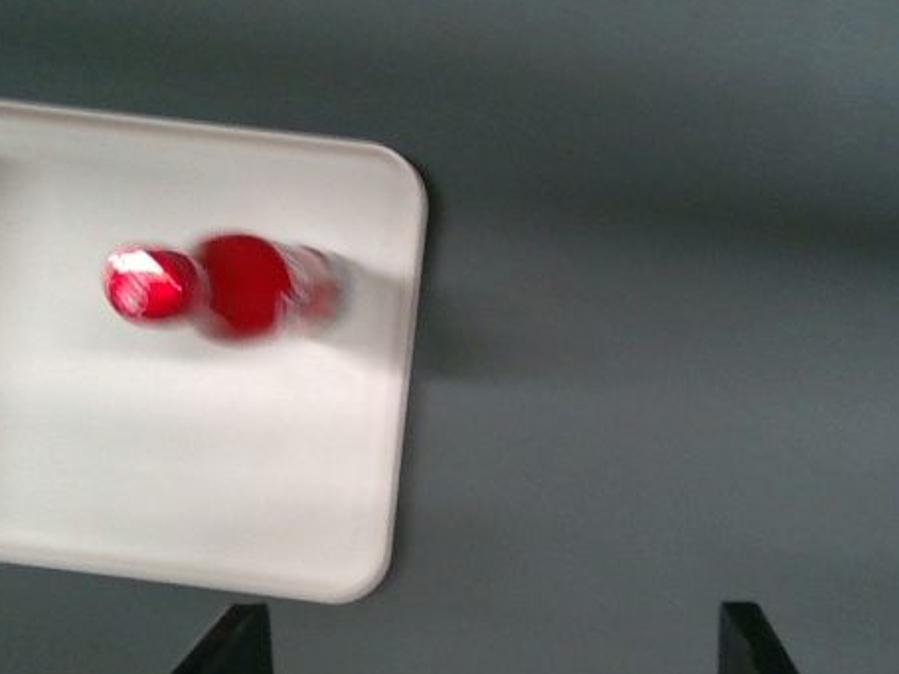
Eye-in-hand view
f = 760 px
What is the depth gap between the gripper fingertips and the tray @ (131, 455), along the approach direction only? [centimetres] Approx. 29.0 centimetres.
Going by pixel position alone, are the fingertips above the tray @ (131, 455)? No.
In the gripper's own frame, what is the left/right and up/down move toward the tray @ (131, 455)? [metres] The alignment correction needed for the tray @ (131, 455) in the end effector's frame is 0.231 metres to the left and 0.044 metres down.
